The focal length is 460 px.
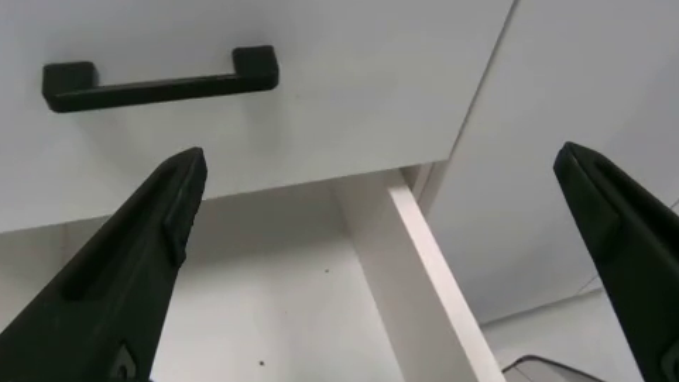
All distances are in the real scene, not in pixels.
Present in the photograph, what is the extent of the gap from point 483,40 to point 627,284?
20.3 cm

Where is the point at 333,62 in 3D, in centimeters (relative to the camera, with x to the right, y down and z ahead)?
(-0.3, -6.9, 24.6)

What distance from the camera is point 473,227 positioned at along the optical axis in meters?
0.443

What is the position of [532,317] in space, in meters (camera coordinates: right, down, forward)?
(0.350, 0.230, 0.820)

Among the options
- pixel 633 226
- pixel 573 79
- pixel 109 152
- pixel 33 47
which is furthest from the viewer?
pixel 573 79

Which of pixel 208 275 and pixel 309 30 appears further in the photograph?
pixel 208 275

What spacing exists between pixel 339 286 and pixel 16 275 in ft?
0.855

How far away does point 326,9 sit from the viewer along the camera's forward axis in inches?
8.70

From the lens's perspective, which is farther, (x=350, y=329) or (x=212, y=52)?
(x=350, y=329)

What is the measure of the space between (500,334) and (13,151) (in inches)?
30.20

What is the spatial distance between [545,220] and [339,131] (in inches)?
12.24

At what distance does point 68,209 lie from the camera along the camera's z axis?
0.265m

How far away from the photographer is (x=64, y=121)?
0.224 meters

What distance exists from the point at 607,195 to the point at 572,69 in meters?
0.245

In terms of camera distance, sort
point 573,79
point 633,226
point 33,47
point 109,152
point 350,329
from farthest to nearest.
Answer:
point 350,329, point 573,79, point 109,152, point 33,47, point 633,226

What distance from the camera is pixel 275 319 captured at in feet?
1.389

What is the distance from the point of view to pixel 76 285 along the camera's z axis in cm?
8.3

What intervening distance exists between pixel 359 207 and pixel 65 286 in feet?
1.213

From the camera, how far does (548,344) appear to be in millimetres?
795

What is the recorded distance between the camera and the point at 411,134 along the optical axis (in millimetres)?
309

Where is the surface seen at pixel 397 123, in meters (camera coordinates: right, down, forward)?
(0.038, -0.044, 0.296)

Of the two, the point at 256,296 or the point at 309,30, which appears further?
the point at 256,296

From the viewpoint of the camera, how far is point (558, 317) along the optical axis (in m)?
0.826
